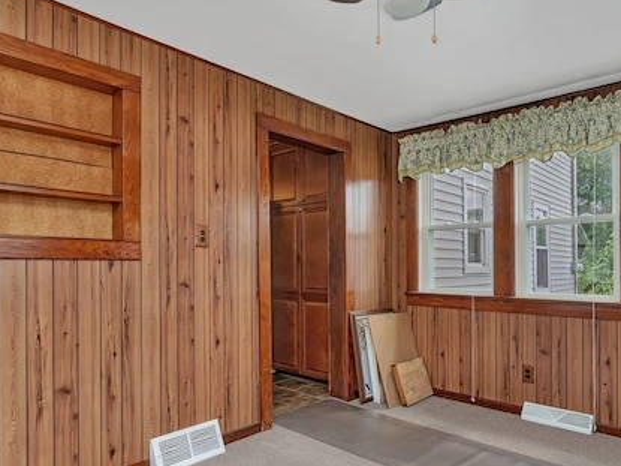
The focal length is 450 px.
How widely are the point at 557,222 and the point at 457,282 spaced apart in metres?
1.09

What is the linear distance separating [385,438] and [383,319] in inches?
47.3

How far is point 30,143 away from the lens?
2.49m

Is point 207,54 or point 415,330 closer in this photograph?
point 207,54

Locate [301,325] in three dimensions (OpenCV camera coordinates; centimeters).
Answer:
(-8, 101, 482)

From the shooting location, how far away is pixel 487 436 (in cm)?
310

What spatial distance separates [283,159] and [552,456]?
3.73 m

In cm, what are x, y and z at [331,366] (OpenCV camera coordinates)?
(21, 128, 423)

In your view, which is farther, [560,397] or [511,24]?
[560,397]

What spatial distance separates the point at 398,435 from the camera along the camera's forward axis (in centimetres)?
319

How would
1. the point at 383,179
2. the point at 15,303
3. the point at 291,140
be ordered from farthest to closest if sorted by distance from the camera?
the point at 383,179 > the point at 291,140 > the point at 15,303

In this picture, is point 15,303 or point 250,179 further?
point 250,179

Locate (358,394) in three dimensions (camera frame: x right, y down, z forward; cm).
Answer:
(46, 151, 407)

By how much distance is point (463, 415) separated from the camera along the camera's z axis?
3.56 m

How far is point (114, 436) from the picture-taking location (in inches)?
101

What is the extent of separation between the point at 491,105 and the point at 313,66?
1643 mm

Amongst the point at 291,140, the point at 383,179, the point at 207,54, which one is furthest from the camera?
the point at 383,179

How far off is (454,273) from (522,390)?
1.22 meters

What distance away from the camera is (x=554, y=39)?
2.63 meters

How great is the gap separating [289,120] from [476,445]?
281cm

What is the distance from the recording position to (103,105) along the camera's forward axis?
2.77 meters

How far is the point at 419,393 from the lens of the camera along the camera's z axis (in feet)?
13.1

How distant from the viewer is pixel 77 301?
2.50m
